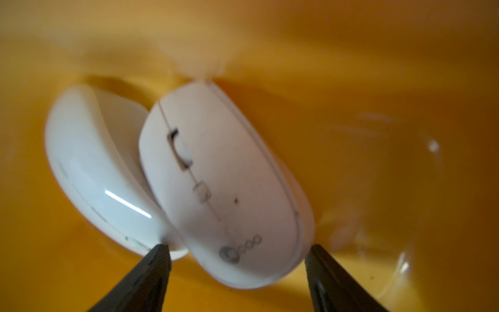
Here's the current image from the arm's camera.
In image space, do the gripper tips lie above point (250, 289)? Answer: yes
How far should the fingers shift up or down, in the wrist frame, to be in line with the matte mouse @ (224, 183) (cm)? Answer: 4.3cm up
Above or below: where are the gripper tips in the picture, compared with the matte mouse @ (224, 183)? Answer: below
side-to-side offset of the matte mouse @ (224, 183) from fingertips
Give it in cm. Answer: 0.8cm left
